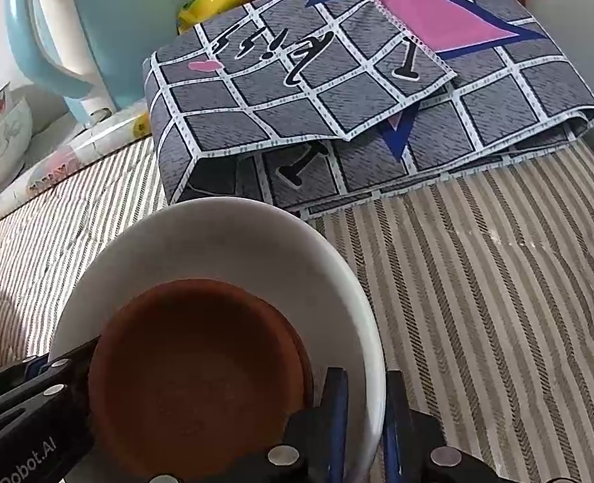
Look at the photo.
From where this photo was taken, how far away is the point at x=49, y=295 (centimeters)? 24.3 centimeters
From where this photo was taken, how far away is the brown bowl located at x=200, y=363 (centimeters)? 12.7 centimeters
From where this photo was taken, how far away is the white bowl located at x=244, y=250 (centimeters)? 13.9 centimeters
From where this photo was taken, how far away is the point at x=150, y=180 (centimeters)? 27.5 centimeters
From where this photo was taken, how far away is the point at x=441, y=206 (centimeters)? 18.8 centimeters
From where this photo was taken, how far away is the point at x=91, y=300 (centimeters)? 13.5 centimeters
